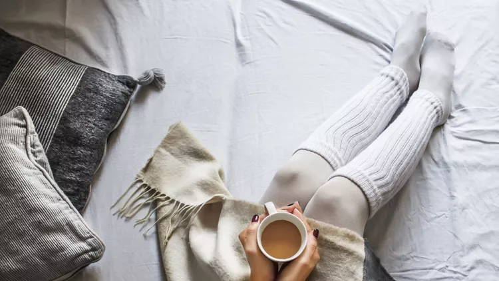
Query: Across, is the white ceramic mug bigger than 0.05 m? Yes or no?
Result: Yes.
